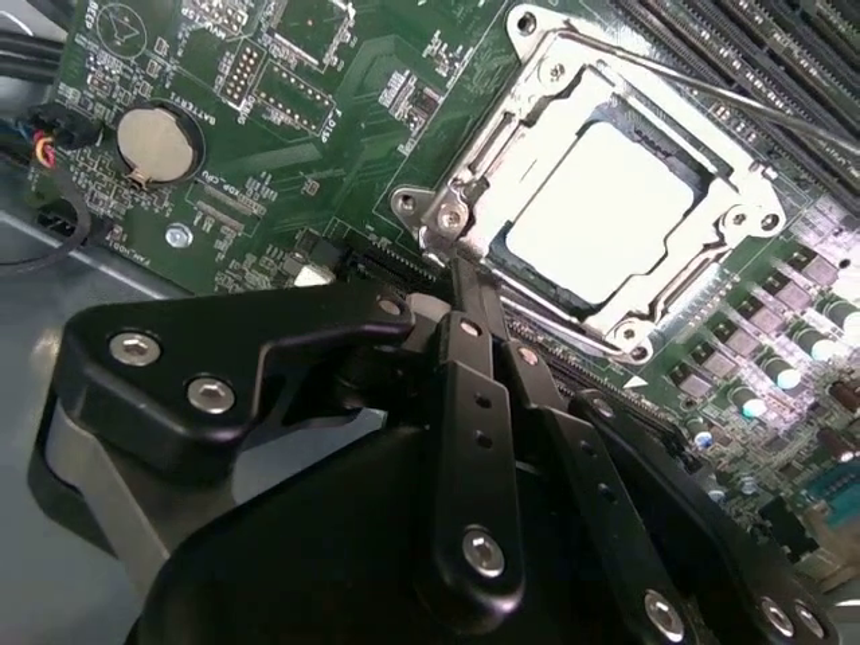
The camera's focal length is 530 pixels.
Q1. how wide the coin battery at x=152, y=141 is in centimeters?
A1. 2.4cm

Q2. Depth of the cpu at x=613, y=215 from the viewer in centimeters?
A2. 15.4cm

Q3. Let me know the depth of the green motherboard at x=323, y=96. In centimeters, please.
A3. 14.5cm

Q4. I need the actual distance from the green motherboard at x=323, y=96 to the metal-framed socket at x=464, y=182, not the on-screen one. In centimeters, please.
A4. 4.5cm

